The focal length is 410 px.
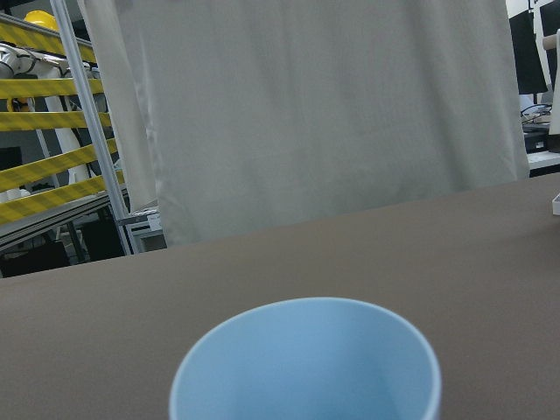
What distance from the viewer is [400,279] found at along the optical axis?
343 millimetres

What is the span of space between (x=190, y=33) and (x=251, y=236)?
0.769 metres

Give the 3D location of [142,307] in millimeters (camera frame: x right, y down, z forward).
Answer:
(-139, 96, 408)

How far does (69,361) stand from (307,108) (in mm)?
927

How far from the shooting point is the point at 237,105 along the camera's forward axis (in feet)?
3.727

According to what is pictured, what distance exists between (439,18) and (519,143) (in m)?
0.389

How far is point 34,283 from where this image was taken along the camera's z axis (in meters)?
0.596

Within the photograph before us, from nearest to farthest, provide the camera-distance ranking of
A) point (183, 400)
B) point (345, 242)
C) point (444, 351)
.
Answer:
1. point (183, 400)
2. point (444, 351)
3. point (345, 242)

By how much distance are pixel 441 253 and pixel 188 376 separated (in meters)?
0.291

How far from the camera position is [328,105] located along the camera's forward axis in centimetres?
111.3

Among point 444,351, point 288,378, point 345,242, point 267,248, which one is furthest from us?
point 267,248

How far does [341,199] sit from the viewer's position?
115.1cm

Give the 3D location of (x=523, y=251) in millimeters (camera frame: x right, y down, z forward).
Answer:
(205, 33, 342)

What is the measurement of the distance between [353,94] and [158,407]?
999 mm

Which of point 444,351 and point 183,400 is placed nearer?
point 183,400

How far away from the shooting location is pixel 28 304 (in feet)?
1.631

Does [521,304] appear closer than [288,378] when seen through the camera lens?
No

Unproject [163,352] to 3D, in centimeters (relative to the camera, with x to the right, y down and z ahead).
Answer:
(-8.9, 10.6, 30.8)

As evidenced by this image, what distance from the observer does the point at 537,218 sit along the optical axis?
413 millimetres

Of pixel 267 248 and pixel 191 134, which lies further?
pixel 191 134

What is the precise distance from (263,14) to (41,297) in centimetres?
89.4

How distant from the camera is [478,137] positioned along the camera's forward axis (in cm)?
108.1

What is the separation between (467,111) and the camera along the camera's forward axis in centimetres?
106.8
